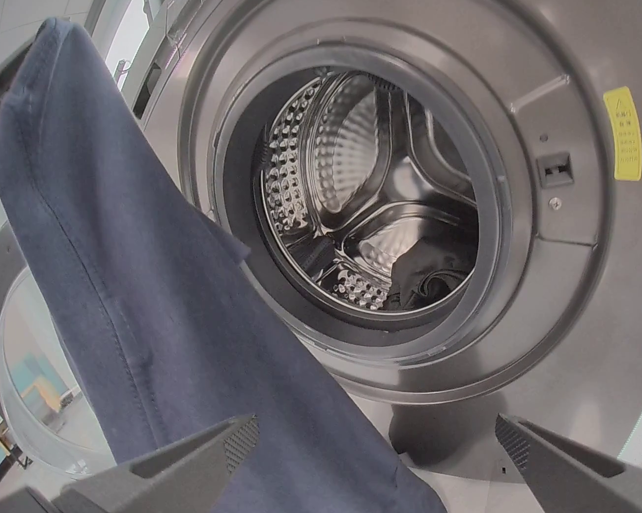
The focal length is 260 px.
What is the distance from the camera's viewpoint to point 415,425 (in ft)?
0.940

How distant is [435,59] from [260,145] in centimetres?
22.2

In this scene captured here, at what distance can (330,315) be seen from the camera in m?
0.359

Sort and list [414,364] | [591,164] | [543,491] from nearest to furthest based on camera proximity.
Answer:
[543,491] → [591,164] → [414,364]

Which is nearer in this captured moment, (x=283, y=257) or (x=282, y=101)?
(x=282, y=101)

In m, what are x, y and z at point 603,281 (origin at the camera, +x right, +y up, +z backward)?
(0.187, -0.010, -0.106)

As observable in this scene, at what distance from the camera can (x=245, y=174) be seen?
31.2 centimetres

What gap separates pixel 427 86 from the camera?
0.140 m

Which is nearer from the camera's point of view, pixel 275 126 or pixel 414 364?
pixel 414 364

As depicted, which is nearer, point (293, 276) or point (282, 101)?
point (282, 101)

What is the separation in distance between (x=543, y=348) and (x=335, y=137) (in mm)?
492

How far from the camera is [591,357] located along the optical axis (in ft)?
0.398

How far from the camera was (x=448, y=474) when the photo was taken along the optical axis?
0.304 meters

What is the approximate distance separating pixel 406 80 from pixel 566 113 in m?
0.101

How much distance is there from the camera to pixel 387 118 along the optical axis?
1.378 feet

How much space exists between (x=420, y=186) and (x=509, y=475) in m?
0.513

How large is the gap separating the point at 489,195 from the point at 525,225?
0.033 meters

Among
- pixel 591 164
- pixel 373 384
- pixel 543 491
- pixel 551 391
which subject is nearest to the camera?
pixel 543 491

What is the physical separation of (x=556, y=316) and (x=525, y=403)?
110 millimetres

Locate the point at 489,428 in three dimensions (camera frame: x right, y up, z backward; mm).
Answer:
(191, -201, -213)

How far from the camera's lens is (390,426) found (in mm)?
322

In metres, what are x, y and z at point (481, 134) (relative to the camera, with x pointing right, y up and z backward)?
(0.096, 0.080, -0.133)

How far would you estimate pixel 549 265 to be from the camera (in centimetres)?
13.3
